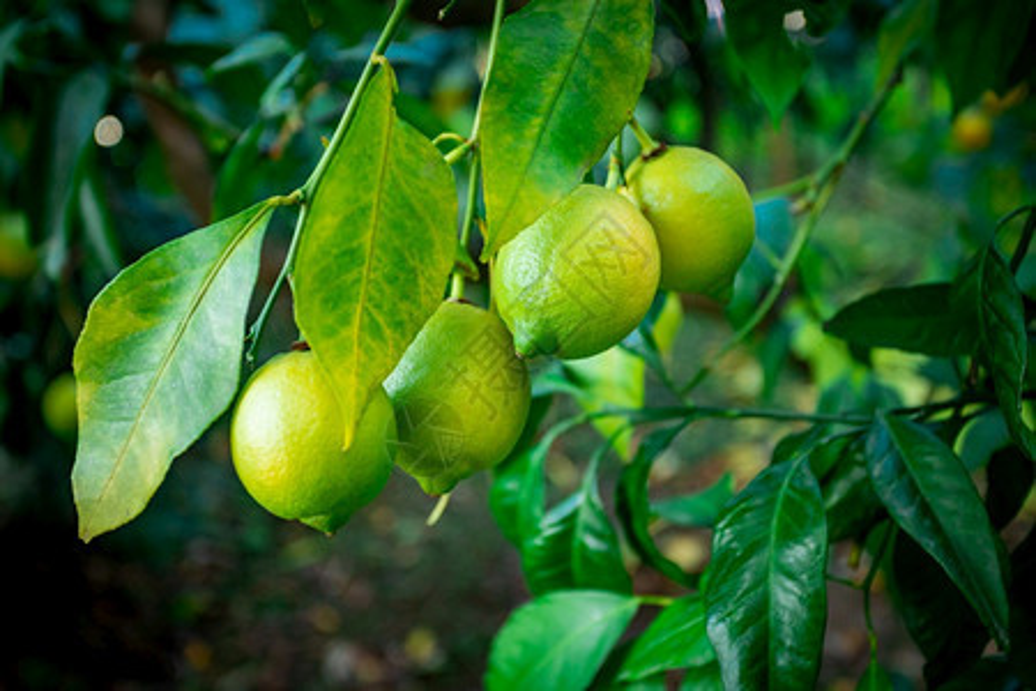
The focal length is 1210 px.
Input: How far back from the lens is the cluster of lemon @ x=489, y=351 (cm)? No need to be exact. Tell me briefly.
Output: Close to 47 cm.
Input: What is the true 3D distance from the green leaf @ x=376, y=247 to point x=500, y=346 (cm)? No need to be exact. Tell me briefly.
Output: Estimated: 9 cm.
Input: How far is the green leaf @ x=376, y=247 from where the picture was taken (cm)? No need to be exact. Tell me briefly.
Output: 41 cm or so.
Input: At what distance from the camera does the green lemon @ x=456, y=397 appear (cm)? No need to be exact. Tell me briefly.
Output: Somewhere near 45 cm.
